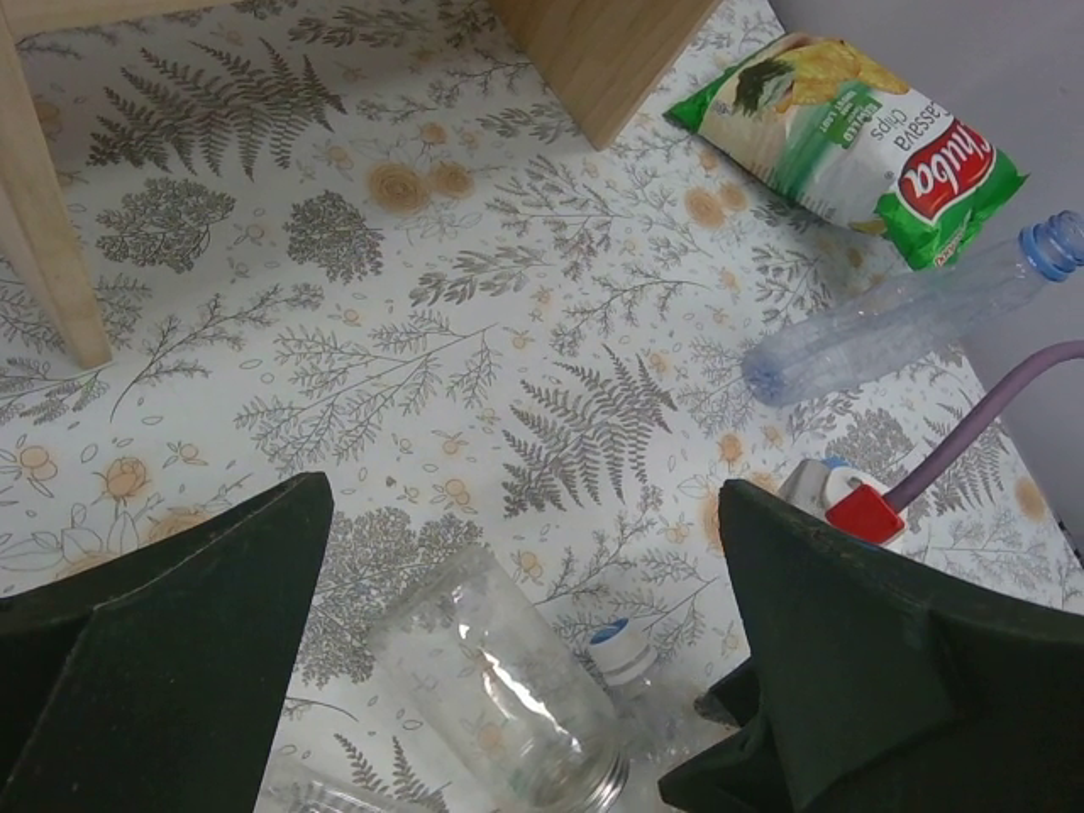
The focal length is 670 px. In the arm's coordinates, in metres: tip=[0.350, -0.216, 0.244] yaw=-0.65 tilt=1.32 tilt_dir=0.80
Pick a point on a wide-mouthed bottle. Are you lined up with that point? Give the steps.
Wide-mouthed bottle: pixel (510, 695)
Going straight down, the gripper lands at: (335, 609)
Error right in the picture ≈ 0.077 m
Error up in the picture ≈ -0.039 m
Picture right, in the arm's axes = (cos(yaw), sin(yaw)) = (cos(-0.65), sin(-0.65)) = (0.796, -0.605)
Picture up, in the arm's axes = (-sin(yaw), cos(yaw)) = (0.605, 0.796)
Move = error right · picture right + error up · picture up = 0.077 · (0.796, -0.605) + (-0.039) · (0.605, 0.796) = (0.038, -0.078) m
Target = tip + move = (0.350, -0.216) + (0.038, -0.078) = (0.388, -0.294) m
Length of the move = √(0.038² + (-0.078)²) = 0.087 m
Lined up (within 0.02 m)? 0.087 ≥ 0.02, so no
